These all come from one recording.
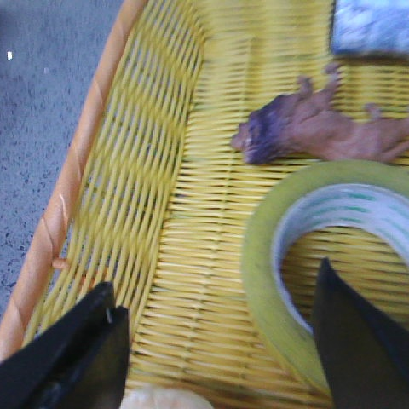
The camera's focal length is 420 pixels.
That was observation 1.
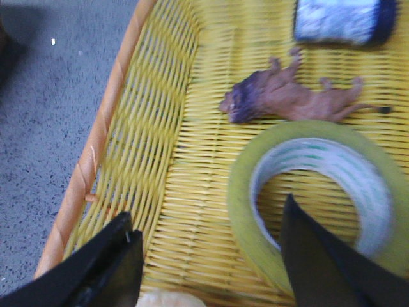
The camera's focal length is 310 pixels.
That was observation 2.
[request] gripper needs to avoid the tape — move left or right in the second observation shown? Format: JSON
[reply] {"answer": "left"}
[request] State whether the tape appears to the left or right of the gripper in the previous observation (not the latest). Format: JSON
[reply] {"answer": "right"}
